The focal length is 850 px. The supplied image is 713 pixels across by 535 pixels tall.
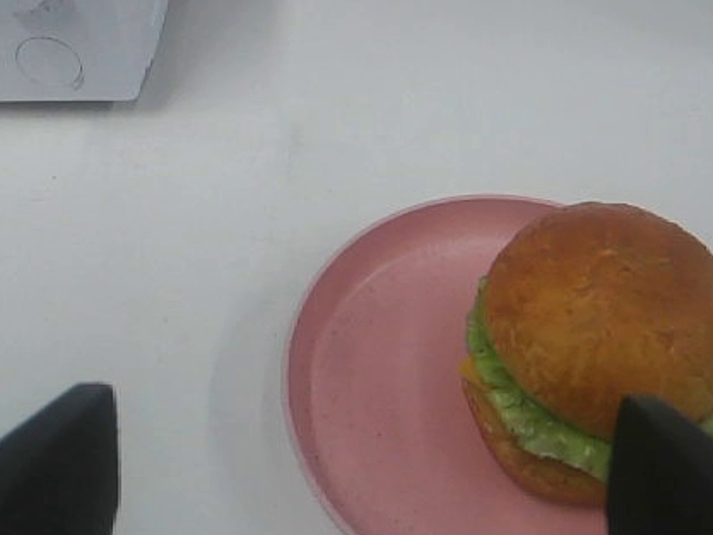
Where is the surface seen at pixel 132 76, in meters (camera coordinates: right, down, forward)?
(-0.130, -0.111, 0.495)

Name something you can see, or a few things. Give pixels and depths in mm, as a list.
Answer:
- pink plate (373, 414): 393 mm

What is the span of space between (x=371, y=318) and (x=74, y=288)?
154mm

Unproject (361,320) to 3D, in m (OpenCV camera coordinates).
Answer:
(0.003, 0.026, 0.423)

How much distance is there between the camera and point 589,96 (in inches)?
21.12

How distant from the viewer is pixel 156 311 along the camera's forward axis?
0.434 meters

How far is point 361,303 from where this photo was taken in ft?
1.403

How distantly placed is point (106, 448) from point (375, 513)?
0.268 m

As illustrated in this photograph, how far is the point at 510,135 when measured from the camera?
1.687ft

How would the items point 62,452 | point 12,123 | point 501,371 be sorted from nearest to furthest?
point 62,452 → point 501,371 → point 12,123

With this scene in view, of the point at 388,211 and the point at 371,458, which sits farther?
the point at 388,211

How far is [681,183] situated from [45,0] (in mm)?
361

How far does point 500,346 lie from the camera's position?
341mm

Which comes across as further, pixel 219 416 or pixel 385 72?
pixel 385 72

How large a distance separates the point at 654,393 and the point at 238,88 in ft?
1.106

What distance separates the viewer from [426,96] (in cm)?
53.7

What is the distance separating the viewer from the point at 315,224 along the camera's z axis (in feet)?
1.541

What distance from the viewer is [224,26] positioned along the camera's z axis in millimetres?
584
